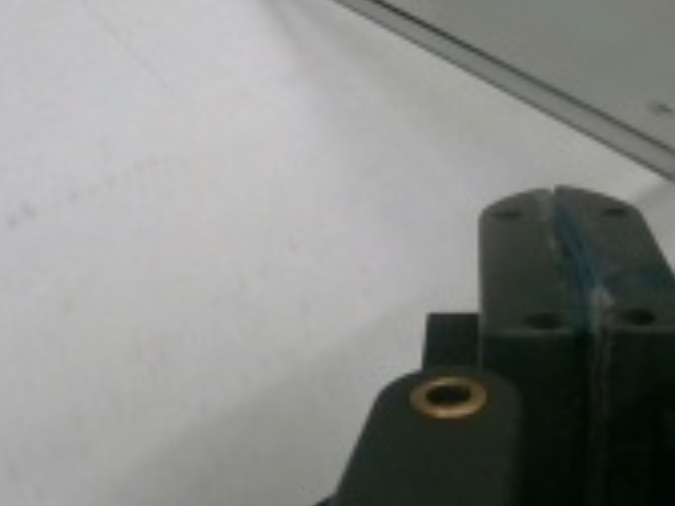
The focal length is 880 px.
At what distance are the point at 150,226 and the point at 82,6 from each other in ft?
0.189

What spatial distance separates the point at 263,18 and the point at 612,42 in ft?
0.257

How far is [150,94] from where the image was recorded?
17.8cm

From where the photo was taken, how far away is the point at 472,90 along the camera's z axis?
186 millimetres

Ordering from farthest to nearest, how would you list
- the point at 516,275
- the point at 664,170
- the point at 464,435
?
1. the point at 664,170
2. the point at 516,275
3. the point at 464,435

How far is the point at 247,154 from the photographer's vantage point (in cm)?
17.1

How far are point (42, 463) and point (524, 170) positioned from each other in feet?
0.330

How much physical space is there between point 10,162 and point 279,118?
0.156 feet

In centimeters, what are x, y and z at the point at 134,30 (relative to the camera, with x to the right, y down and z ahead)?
(-3.9, -4.4, 18.8)

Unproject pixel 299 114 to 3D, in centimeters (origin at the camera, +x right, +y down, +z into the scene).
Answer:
(-0.6, -2.7, 17.8)

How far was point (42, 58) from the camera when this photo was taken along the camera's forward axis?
0.597 ft

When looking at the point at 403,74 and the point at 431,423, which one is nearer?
the point at 431,423

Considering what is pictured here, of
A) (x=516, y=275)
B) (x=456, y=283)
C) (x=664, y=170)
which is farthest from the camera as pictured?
(x=664, y=170)

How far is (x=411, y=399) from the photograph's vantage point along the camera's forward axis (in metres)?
0.078

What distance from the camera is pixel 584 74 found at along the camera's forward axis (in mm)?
192

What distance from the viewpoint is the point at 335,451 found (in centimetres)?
13.6

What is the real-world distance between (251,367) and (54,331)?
3.1cm

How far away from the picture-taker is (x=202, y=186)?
6.52 inches

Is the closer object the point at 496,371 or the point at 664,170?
the point at 496,371

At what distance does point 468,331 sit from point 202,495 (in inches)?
2.20

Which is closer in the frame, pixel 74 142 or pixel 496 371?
pixel 496 371

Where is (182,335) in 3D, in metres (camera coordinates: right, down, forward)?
(-0.024, 0.014, 0.147)

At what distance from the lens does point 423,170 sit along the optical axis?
0.563ft
